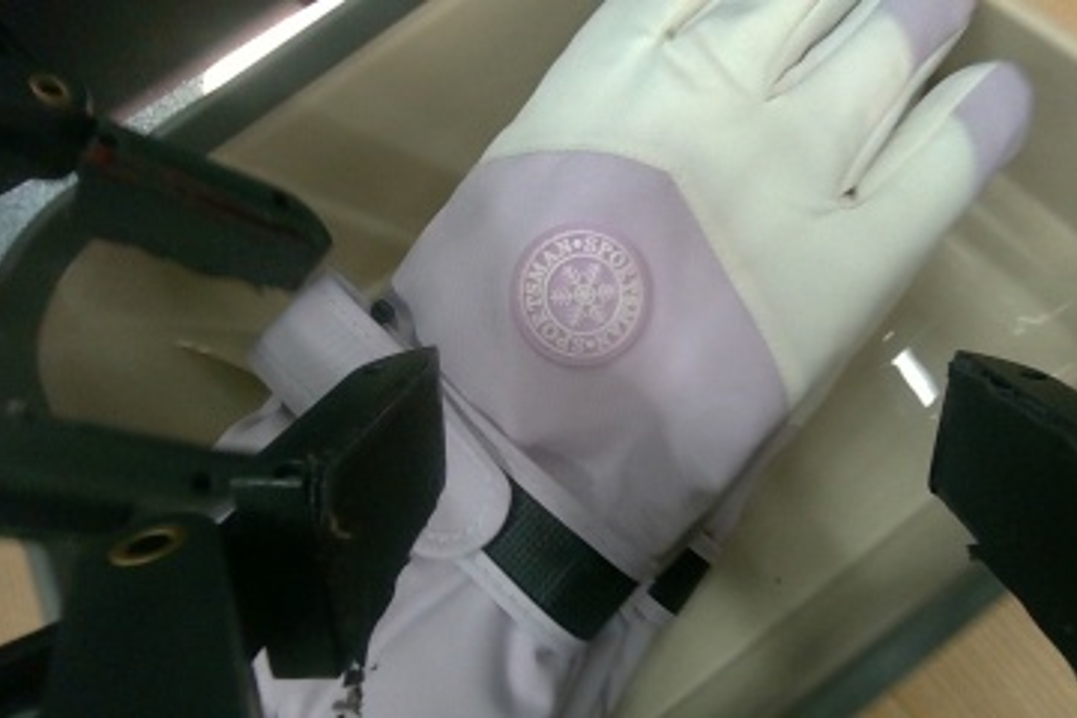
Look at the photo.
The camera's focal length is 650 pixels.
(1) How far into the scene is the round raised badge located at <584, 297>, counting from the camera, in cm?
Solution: 13.9 cm
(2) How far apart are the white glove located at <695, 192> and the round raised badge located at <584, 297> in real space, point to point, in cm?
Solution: 3.4 cm
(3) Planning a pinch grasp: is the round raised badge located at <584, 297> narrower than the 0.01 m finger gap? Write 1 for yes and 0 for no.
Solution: 0
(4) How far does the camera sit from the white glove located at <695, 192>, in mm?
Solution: 143 mm
